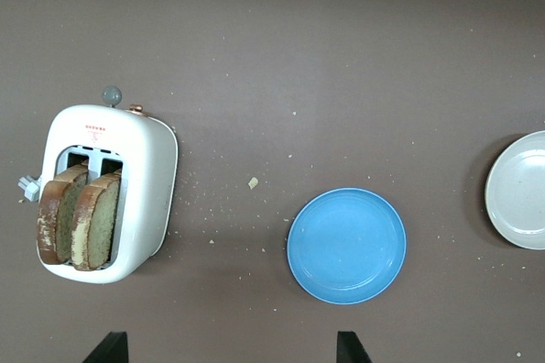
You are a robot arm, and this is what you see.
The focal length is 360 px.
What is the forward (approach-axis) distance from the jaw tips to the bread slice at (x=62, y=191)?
22.2 centimetres
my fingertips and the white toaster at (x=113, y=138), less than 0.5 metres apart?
Yes
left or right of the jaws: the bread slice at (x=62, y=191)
Left
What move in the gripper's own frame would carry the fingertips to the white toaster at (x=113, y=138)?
Left: 16.0 centimetres, up: 11.8 centimetres, forward: 26.8 centimetres
